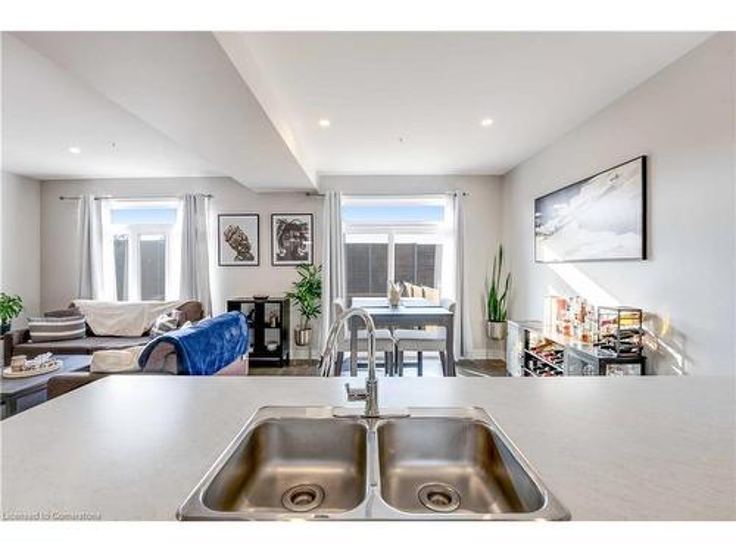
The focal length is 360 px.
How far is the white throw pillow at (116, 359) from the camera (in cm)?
221.7
